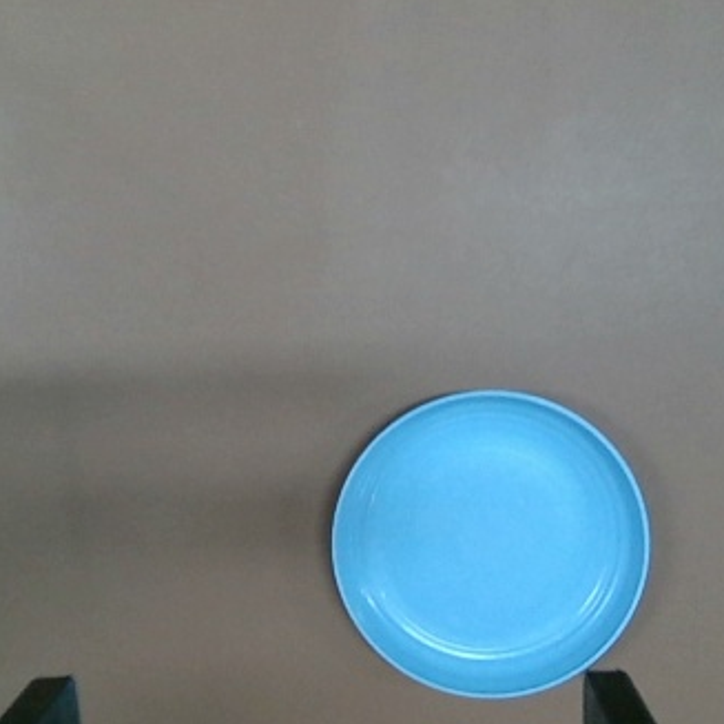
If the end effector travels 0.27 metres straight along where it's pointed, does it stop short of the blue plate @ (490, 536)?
Yes.
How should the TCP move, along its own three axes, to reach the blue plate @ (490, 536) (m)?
right 0.079, down 0.090 and forward 0.378
